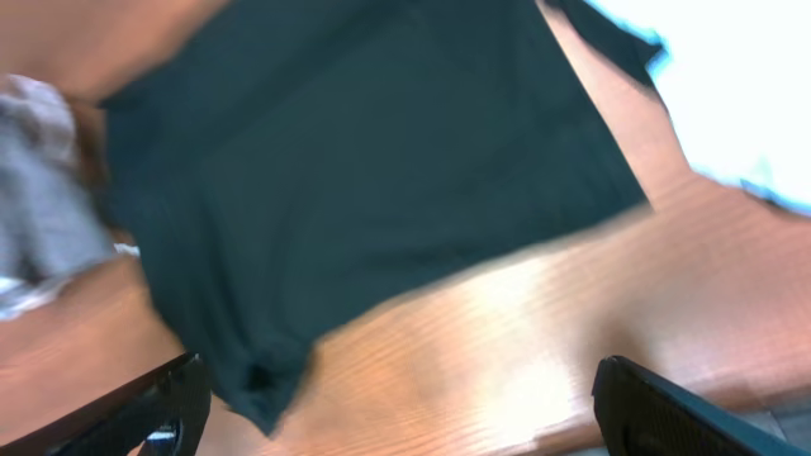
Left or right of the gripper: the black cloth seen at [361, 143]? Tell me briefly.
Hmm, left.
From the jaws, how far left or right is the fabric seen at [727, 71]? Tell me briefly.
257 millimeters right or so.
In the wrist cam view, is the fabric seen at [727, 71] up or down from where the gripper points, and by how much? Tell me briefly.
About 49 millimeters up.
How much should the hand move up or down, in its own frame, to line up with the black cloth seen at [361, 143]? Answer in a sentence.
Move 36 millimeters down.
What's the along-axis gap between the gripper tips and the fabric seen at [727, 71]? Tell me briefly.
Approx. 275 millimeters.
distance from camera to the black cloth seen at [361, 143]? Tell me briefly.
Estimated at 463 millimeters.
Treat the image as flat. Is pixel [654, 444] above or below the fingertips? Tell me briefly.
Pixel [654, 444] appears below the fingertips in the image.
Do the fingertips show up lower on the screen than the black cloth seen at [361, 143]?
Yes.
